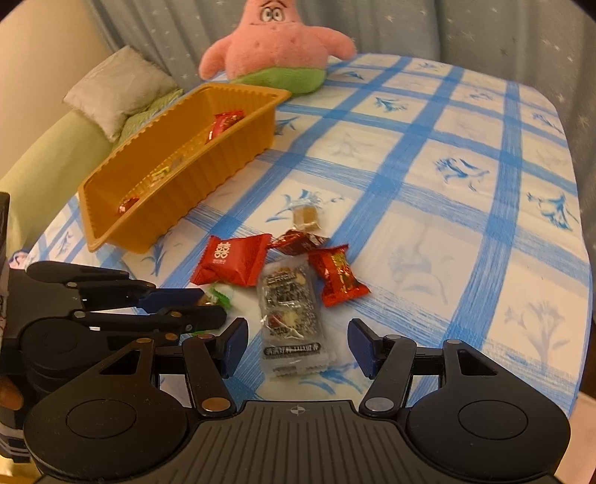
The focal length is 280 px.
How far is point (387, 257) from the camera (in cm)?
20.8
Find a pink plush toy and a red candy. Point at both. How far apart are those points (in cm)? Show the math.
Pink plush toy: at (272, 49), depth ≈ 31.2 cm
Red candy: at (232, 261), depth ≈ 20.9 cm
Offset across the image ≈ 29.6 cm
Depth offset = 31.2 − 20.9 = 10.3 cm
Distance = √(offset across the image² + depth offset²) = √(29.6² + 10.3²) = 31.3 cm
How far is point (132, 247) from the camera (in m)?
0.262
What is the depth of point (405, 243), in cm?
21.1
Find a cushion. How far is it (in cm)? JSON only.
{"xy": [125, 83], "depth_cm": 88.4}
